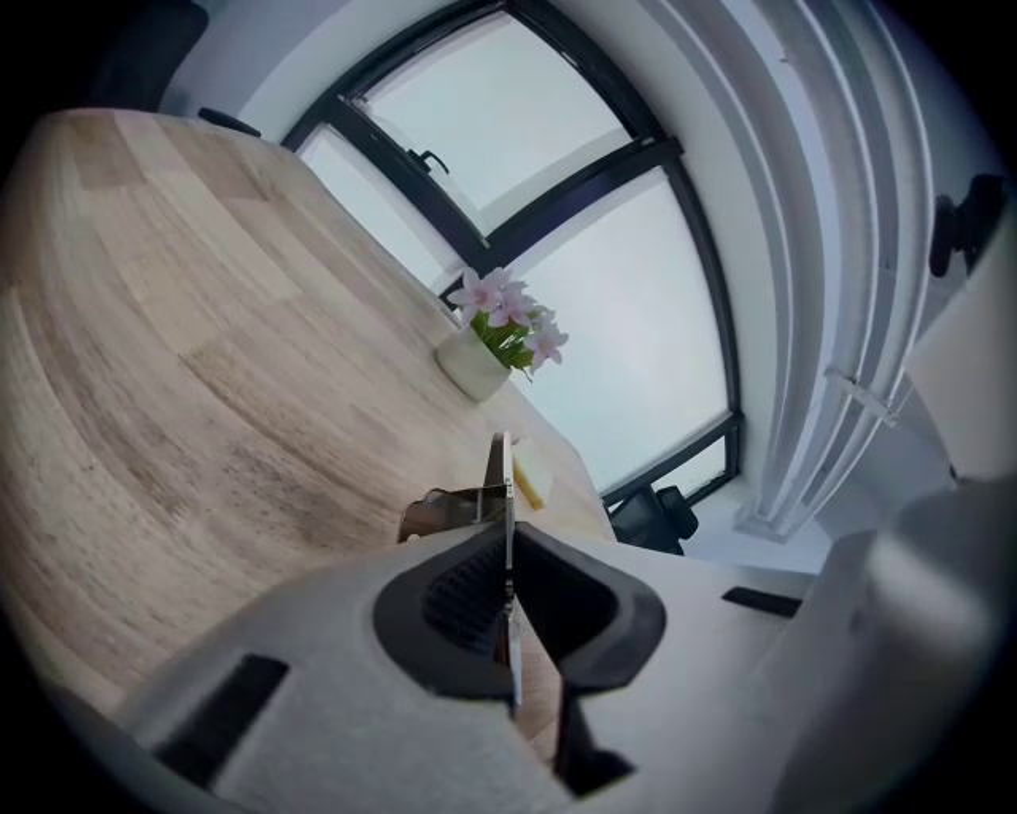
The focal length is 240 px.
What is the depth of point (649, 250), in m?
0.830
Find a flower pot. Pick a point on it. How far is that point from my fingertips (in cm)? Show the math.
Where the fingertips would meet: at (525, 514), depth ≈ 11.0 cm
Flower pot: at (472, 364), depth ≈ 35.8 cm
Forward = object depth − fingertip depth = 35.8 − 11.0 = 24.8 cm
Right of the fingertips ≈ -6.3 cm
Down from the fingertips ≈ -11.3 cm
Straight-line distance = √(forward² + right² + down²) = √(24.8² + (-6.3)² + (-11.3)²) = 28.0 cm
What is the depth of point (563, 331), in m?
1.006
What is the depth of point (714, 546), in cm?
172.6
